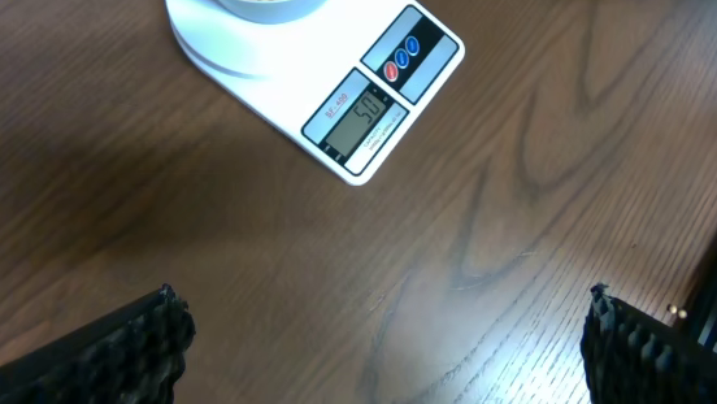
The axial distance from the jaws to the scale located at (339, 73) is 0.254 m.
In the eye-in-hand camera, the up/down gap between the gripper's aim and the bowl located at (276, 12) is 0.043 m up.
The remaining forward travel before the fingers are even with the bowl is 0.229 m.
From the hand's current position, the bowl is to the left.
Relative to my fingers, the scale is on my left.
